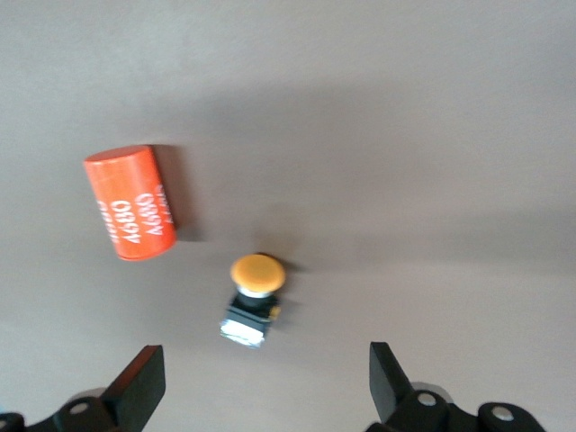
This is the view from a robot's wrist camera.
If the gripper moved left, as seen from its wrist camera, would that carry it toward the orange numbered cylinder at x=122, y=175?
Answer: yes
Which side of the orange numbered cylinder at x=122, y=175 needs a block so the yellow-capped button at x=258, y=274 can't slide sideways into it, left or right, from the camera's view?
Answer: right
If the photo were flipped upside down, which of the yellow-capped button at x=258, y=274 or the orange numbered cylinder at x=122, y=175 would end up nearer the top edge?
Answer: the yellow-capped button
